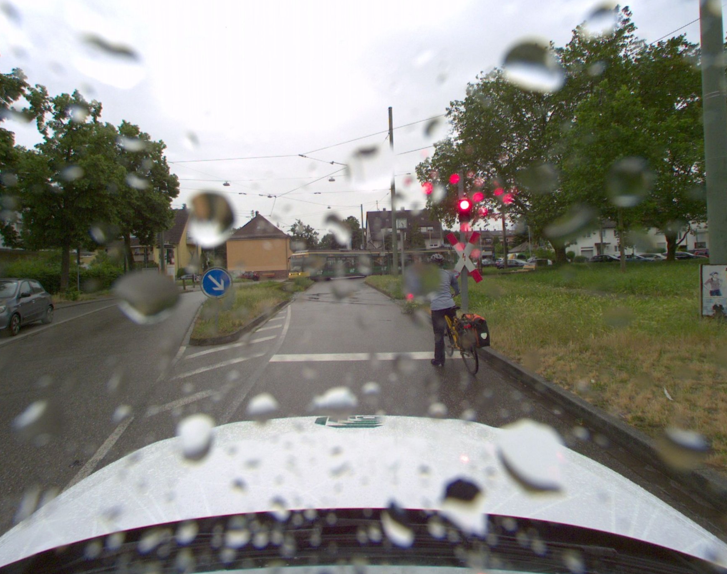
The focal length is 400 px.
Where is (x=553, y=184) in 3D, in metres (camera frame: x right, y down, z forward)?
(12.99, -7.10, 28.33)

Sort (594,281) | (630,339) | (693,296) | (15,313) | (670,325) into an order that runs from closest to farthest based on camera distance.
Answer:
(630,339)
(670,325)
(693,296)
(15,313)
(594,281)

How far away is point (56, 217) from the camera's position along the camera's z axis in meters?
20.4

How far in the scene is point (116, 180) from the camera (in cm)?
2127

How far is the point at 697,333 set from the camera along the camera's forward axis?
661cm

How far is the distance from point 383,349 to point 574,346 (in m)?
2.97

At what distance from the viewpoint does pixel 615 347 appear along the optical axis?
6144 mm

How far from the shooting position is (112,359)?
23.8 ft

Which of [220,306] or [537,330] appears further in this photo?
[220,306]

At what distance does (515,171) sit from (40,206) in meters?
30.6

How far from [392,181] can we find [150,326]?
20.5 metres

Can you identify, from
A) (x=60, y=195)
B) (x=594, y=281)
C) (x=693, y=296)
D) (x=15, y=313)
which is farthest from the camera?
(x=60, y=195)

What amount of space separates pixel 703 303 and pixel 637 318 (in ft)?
4.31

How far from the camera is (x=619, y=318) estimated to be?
7.31 metres

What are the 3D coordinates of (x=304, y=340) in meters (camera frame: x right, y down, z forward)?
(-1.21, 1.05, 8.14)

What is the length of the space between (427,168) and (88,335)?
378 inches

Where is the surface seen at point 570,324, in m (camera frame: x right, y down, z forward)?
(3.28, 0.58, 6.72)

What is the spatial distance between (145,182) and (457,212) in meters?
27.7

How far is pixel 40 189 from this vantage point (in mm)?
18703

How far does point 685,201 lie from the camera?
3040 cm

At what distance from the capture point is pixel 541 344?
21.9 feet

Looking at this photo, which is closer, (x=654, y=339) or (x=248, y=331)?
(x=654, y=339)
